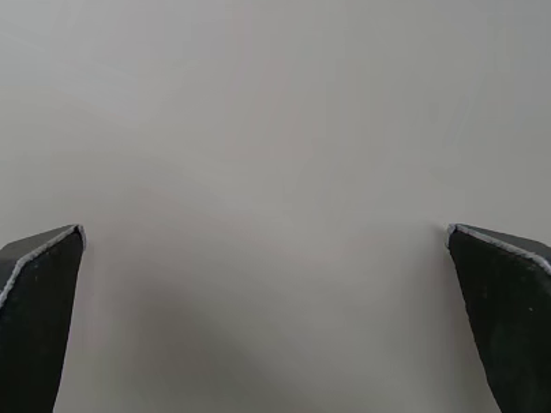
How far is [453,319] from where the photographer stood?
103 mm

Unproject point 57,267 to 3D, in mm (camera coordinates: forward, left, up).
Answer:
(83, 35, -10)

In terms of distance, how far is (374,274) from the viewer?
10.6cm

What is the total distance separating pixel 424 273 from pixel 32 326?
0.072 metres

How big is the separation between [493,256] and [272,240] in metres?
0.041

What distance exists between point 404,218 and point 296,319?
3.0 cm

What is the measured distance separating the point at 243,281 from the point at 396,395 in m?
0.035

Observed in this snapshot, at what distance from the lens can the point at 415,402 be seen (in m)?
0.097

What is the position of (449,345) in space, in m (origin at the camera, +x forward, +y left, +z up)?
(0.101, -0.032, -0.025)

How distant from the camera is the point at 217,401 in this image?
0.097 metres

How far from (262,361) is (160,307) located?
0.022 metres

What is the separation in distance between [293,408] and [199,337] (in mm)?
22

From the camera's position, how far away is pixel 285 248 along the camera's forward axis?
0.355ft

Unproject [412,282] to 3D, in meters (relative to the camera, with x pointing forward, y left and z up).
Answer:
(0.106, -0.026, -0.015)

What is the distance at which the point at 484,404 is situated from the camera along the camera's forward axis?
9.7 centimetres

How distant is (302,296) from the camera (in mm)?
105

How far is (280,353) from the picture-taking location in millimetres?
100

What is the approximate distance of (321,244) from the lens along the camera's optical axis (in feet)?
0.357
